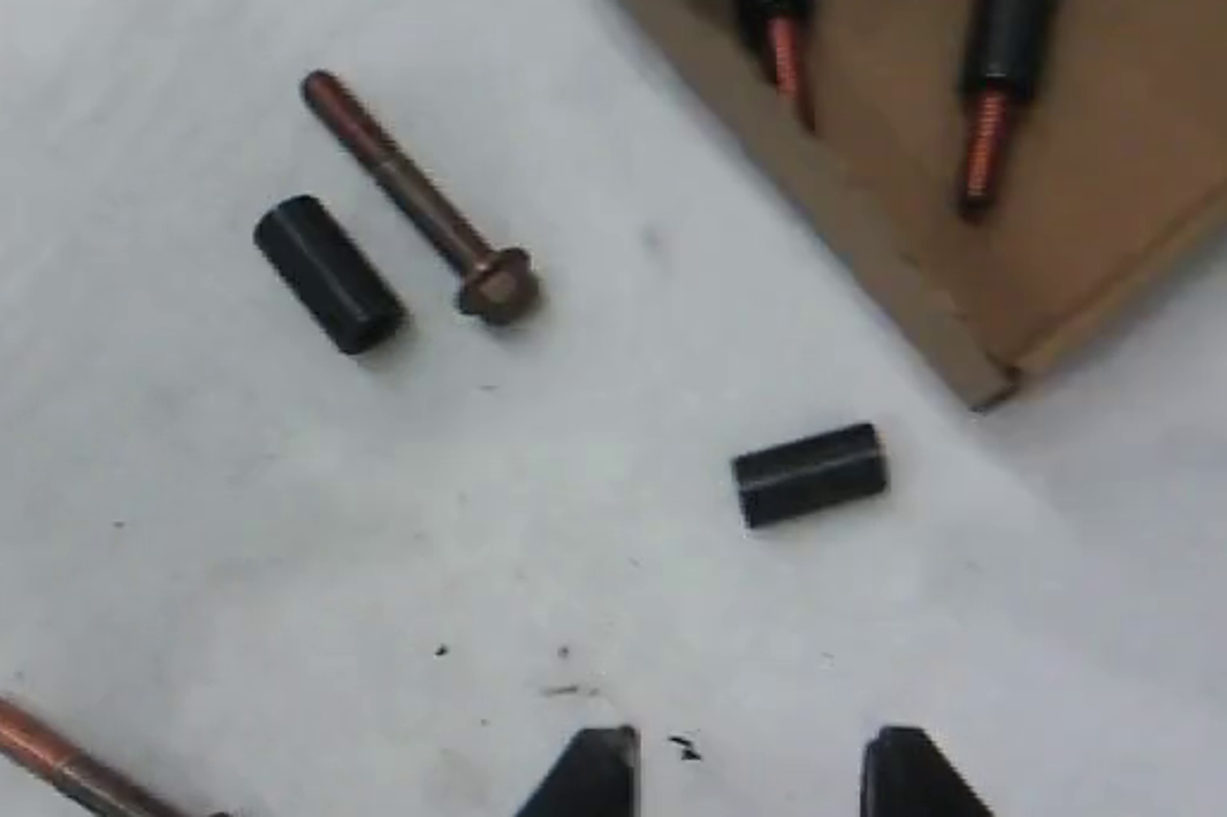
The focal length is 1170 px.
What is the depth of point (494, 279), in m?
0.271
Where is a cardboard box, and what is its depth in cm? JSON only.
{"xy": [1185, 91], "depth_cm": 28.0}
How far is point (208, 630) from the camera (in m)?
0.285
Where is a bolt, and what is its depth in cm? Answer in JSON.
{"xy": [496, 294], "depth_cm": 27.0}
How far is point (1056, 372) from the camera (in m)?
0.283
